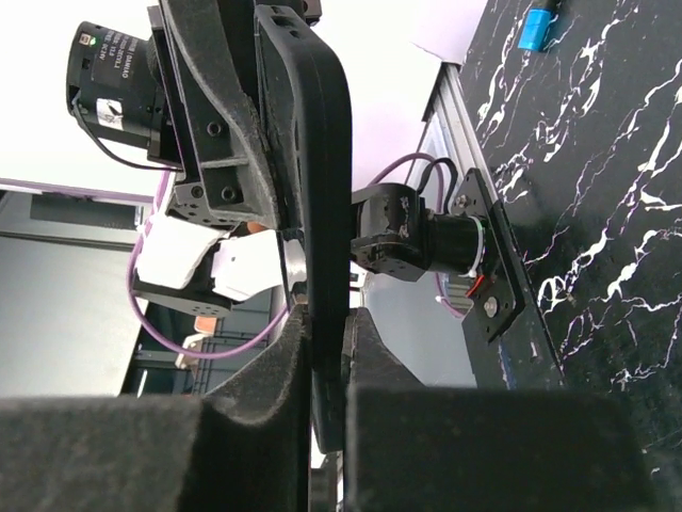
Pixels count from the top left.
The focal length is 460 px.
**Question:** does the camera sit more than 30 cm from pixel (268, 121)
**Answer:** no

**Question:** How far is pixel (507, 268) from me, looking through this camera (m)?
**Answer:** about 0.425 m

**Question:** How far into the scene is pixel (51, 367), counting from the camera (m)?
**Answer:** about 2.614 m

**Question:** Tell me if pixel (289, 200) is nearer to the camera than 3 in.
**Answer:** no

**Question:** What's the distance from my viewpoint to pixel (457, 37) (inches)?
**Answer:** about 24.5 in

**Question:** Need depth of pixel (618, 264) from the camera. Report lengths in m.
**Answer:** about 0.291 m

